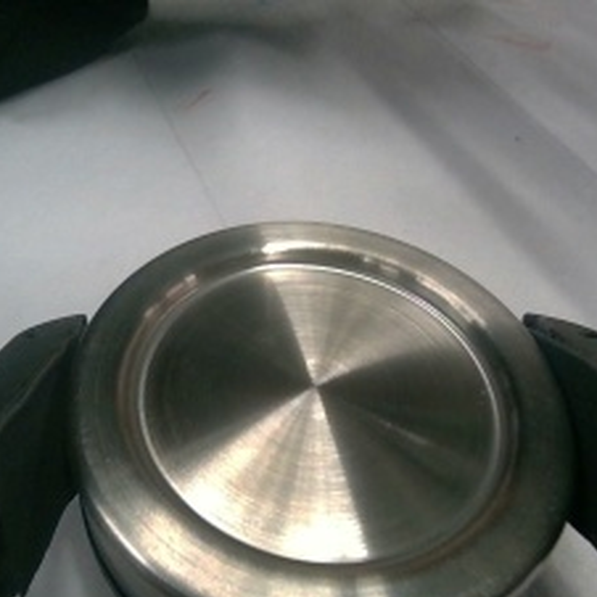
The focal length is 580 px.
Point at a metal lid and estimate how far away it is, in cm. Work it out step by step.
Pixel: (323, 437)
Edge pixels: (80, 427), (563, 427)
Size in pixels = 563 - 80 = 483 px
Actual size ≈ 6.2 cm
Distance from the camera = focal length * actual size / size in pixels = 580 * 6.2 / 483 = 7.4 cm
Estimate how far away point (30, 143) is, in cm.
16.2
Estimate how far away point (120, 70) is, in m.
0.179
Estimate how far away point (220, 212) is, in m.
0.144
